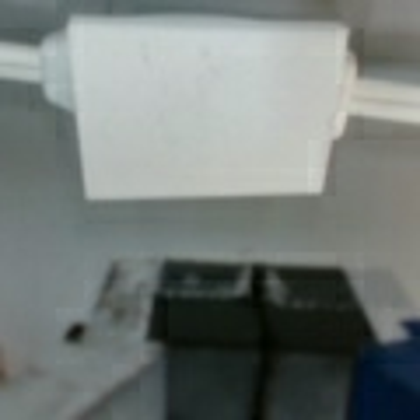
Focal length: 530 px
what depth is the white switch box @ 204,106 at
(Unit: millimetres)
89 millimetres.
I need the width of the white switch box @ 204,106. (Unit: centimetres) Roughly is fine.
3 centimetres.
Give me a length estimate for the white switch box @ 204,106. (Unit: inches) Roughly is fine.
2 inches.
